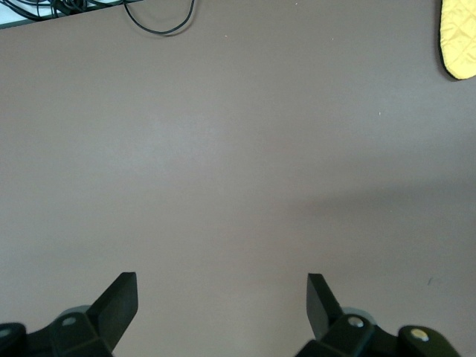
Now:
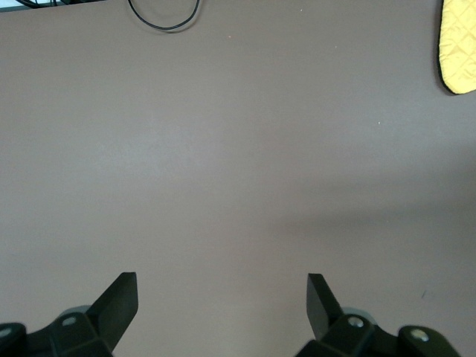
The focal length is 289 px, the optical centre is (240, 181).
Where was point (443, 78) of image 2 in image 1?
[445, 64]
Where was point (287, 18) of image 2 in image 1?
[282, 13]
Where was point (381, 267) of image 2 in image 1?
[386, 256]
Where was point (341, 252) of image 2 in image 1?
[345, 243]
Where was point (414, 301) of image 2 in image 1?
[420, 288]
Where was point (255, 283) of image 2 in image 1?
[263, 275]
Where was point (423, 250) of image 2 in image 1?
[428, 238]
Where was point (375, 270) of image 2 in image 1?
[380, 259]
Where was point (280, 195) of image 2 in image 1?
[283, 190]
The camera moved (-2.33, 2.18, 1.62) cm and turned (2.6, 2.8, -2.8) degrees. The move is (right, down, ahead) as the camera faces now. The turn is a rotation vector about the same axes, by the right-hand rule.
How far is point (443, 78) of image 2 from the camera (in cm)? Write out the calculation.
Match in image 1: (445, 64)
Lens distortion: small
Without the rotation = (445, 64) rotated by (-2.6, -2.8, 2.8) degrees = (426, 92)
Disparity in x = 426 − 443 = -17 px
Pixels from centre = 426 − 240 = 186 px
Depth = (focal length × move right − pixels from centre × move ahead) ÷ disparity = (289 × (-2.33) − 186 × 1.62) ÷ (-17) = (-673.37 − 301.32) ÷ (-17) = -974.69 ÷ (-17) = 57.3 cm
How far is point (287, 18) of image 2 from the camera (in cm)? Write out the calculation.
Match in image 1: (282, 13)
Lens distortion: small
Without the rotation = (282, 13) rotated by (-2.6, -2.8, 2.8) degrees = (274, 33)
Disparity in y = 33 − 18 = 15 px
Pixels from centre = 33 − 181 = -148 px
Depth = (focal length × move down − pixels from centre × move ahead) ÷ disparity = (289 × 2.18 − (-148) × 1.62) ÷ 15 = (630.02 − (-239.76)) ÷ 15 = 869.78 ÷ 15 = 58.0 cm
